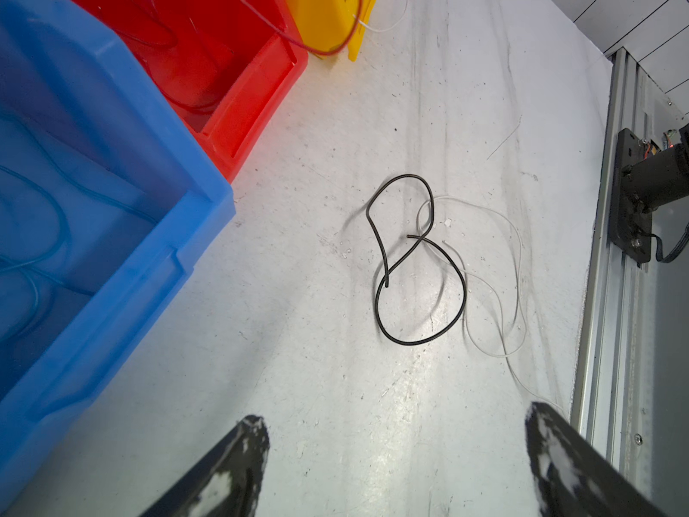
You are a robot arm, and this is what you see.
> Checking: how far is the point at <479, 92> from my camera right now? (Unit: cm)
Around 31.3cm.
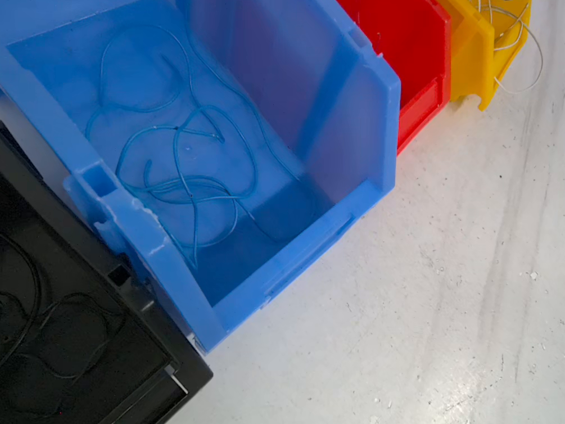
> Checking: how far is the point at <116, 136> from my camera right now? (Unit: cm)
Around 27.1cm.
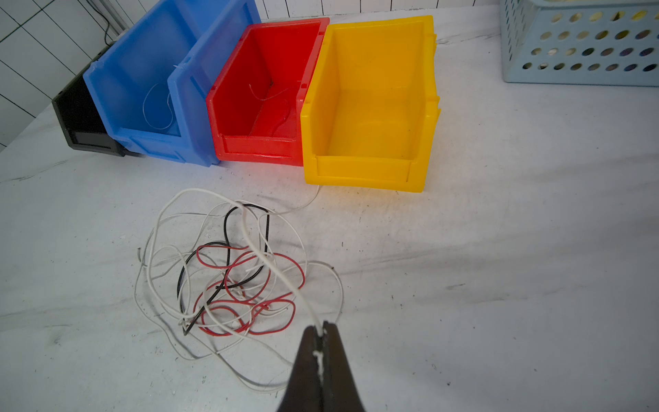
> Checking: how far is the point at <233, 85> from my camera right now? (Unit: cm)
Around 29.5cm.
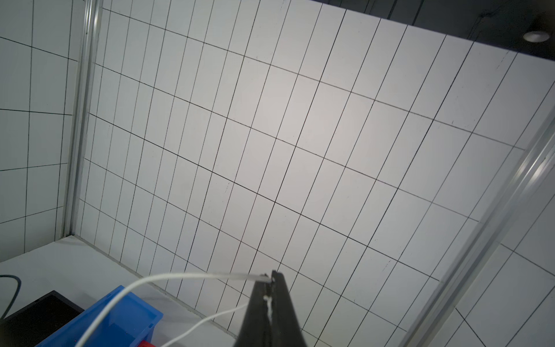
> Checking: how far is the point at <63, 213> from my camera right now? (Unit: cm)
Around 75.8cm.
